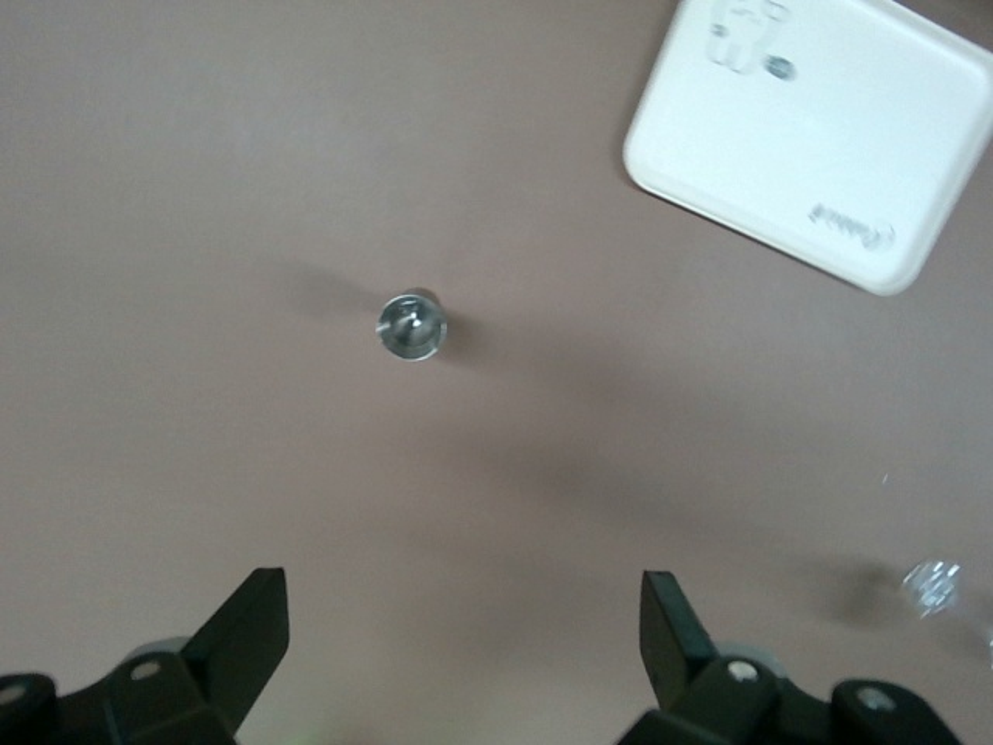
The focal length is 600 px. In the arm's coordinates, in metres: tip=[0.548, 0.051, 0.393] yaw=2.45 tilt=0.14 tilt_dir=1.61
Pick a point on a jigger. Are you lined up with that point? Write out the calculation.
Jigger: pixel (410, 325)
Spot straight below the gripper: (448, 363)
Offset right in the picture ≈ -0.026 m
Offset up in the picture ≈ 0.047 m
Picture right, in the arm's axes = (cos(yaw), sin(yaw)) = (cos(2.45), sin(2.45)) = (-0.770, 0.638)
Picture up, in the arm's axes = (-sin(yaw), cos(yaw)) = (-0.638, -0.770)
Move = offset right * picture right + offset up * picture up = -0.026 * (-0.770, 0.638) + 0.047 * (-0.638, -0.770) = (-0.010, -0.053) m
Target = tip + move = (0.548, 0.051) + (-0.010, -0.053) = (0.538, -0.002) m
Distance to move = sqrt((-0.010)^2 + (-0.053)^2) = 0.054 m
Lined up (within 0.02 m)? 0.054 >= 0.02, so no
